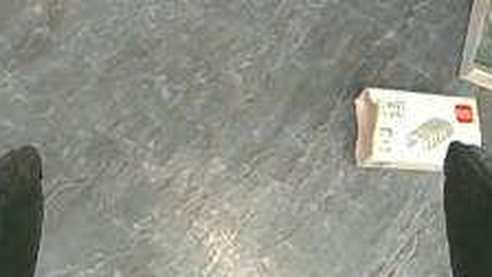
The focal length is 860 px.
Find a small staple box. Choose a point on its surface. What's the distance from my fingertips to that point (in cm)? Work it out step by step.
Where the fingertips would meet: pixel (240, 169), depth ≈ 14.9 cm
Small staple box: pixel (407, 130), depth ≈ 36.7 cm
Forward = object depth - fingertip depth = 36.7 - 14.9 = 21.8 cm
Right of the fingertips ≈ 6.8 cm
Down from the fingertips ≈ 1.2 cm
Distance = sqrt(forward^2 + right^2 + down^2) = sqrt(21.8^2 + 6.8^2 + 1.2^2) = 22.9 cm
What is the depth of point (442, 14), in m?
0.407
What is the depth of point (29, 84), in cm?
33.9
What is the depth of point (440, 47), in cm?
40.2
